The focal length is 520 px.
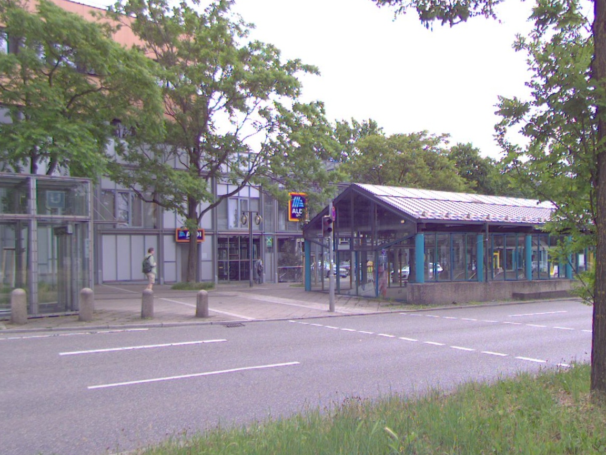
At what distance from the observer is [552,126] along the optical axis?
4.52 meters

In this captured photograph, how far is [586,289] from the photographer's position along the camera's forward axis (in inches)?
175

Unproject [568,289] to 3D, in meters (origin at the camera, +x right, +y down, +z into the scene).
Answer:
(2.34, 0.53, 4.47)

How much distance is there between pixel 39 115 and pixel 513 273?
1880 cm

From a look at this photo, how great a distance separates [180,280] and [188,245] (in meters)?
1.75

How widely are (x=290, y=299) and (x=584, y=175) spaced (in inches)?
590

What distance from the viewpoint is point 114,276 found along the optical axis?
1118 inches

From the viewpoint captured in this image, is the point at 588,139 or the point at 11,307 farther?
the point at 11,307

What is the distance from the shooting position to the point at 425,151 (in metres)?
33.3

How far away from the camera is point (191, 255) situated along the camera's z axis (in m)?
25.9

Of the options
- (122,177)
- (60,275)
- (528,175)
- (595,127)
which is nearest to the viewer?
(595,127)

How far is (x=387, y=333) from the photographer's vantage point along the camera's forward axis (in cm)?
1039

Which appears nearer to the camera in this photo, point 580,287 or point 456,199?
point 580,287

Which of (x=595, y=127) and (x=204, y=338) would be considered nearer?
(x=595, y=127)

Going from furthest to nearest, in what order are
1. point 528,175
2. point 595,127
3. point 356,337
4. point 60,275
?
point 60,275, point 356,337, point 528,175, point 595,127

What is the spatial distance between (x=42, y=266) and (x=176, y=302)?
12.0m

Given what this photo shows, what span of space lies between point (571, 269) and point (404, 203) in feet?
50.7

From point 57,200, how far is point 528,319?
13.9m

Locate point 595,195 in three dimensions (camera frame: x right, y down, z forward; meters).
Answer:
(2.44, -0.25, 4.25)

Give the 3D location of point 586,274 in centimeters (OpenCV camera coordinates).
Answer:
(257, 41, 459)

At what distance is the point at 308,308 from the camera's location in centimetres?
1592

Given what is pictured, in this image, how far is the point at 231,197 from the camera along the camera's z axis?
32.8m

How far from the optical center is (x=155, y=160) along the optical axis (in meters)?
25.2
